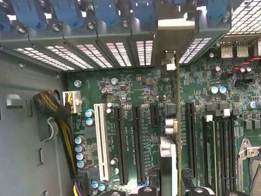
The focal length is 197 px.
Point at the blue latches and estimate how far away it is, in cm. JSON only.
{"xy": [105, 9], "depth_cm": 10.2}
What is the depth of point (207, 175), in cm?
23.3
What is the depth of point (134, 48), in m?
0.146
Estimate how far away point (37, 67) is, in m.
0.171
